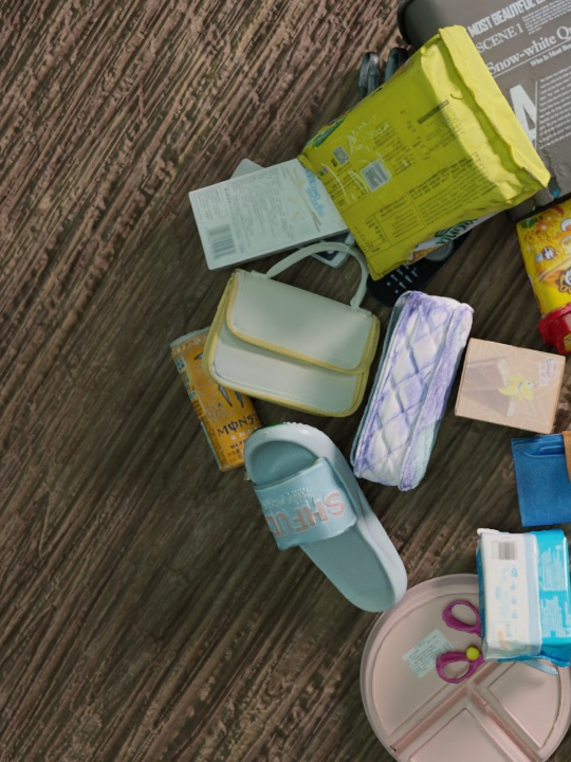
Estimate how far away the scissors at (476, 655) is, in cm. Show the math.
Edge pixels: (435, 667), (557, 667)
Actual size parallel to the image plane ≈ 12.5 cm
Size in the image = 557 - 435 = 122 px
Focal length ≈ 970 px
Distance from the camera = focal length · actual size / size in the image = 970 · 12.5 / 122 = 99.4 cm
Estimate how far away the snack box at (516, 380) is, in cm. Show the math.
Edge pixels: (459, 376), (558, 396)
Actual size parallel to the image plane ≈ 10.1 cm
Size in the image = √((558 - 459)² + (396 - 376)²) = 101 px
Distance from the camera = focal length · actual size / size in the image = 970 · 10.1 / 101 = 97.0 cm
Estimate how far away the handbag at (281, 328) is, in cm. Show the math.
Edge pixels: (324, 241), (324, 416)
Actual size parallel to the image plane ≈ 17.7 cm
Size in the image = 416 - 241 = 175 px
Distance from the camera = focal length · actual size / size in the image = 970 · 17.7 / 175 = 98.1 cm
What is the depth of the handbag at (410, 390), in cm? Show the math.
Edge pixels: (438, 296), (384, 485)
Actual size parallel to the image plane ≈ 19.4 cm
Size in the image = √((438 - 384)² + (485 - 296)²) = 197 px
Distance from the camera = focal length · actual size / size in the image = 970 · 19.4 / 197 = 95.5 cm
